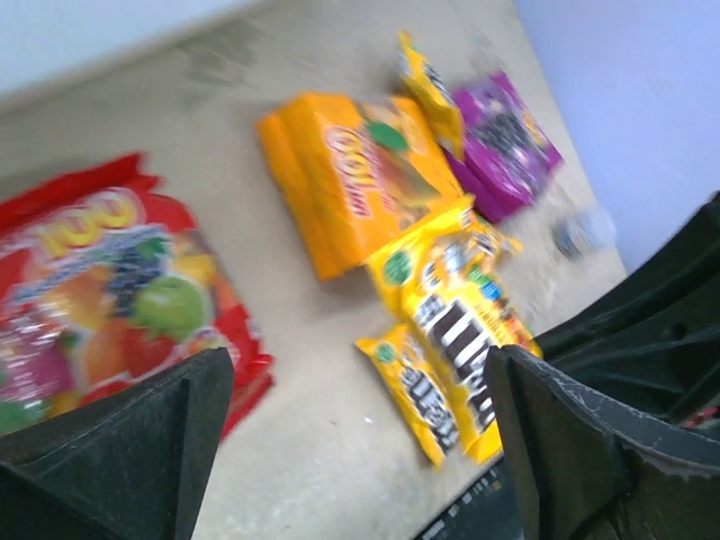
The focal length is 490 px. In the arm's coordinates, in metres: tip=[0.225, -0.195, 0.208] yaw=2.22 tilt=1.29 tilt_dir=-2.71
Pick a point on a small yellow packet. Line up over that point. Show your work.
Small yellow packet: pixel (421, 79)
Spot straight below the gripper: (183, 413)
Error right in the image: about 0.150 m
Error up in the image: about 0.305 m
Image right, in the arm's axes = (cos(yaw), sin(yaw)) = (cos(2.22), sin(2.22)) = (-0.605, 0.797)
Image up, in the arm's axes = (-sin(yaw), cos(yaw)) = (-0.797, -0.605)
Move = error right * image right + error up * image up = 0.150 * (-0.605, 0.797) + 0.305 * (-0.797, -0.605) = (-0.334, -0.065) m
New position = tip + move = (0.225, -0.195) + (-0.334, -0.065) = (-0.109, -0.260) m
Distance to move = sqrt((-0.334)^2 + (-0.065)^2) = 0.340 m
Already lined up (within 0.02 m)? 0.340 >= 0.02, so no
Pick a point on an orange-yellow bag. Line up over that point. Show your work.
Orange-yellow bag: pixel (365, 179)
Spot straight below the gripper: (183, 413)
Error right in the image: about 0.082 m
Error up in the image: about 0.163 m
Image right, in the arm's axes = (cos(yaw), sin(yaw)) = (cos(2.22), sin(2.22)) = (-0.605, 0.797)
Image up, in the arm's axes = (-sin(yaw), cos(yaw)) = (-0.797, -0.605)
Move = error right * image right + error up * image up = 0.082 * (-0.605, 0.797) + 0.163 * (-0.797, -0.605) = (-0.180, -0.033) m
New position = tip + move = (0.225, -0.195) + (-0.180, -0.033) = (0.045, -0.228) m
Distance to move = sqrt((-0.180)^2 + (-0.033)^2) = 0.183 m
Already lined up (within 0.02 m)? 0.183 >= 0.02, so no
